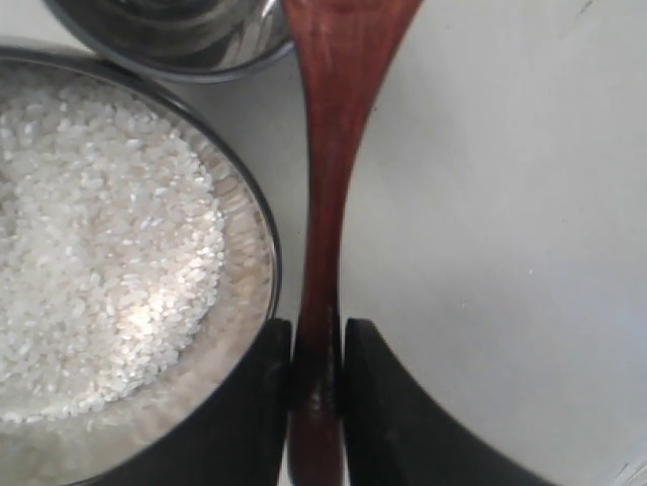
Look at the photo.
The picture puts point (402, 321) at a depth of 29 cm.
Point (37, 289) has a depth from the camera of 16 cm.
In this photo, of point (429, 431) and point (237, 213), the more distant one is point (237, 213).
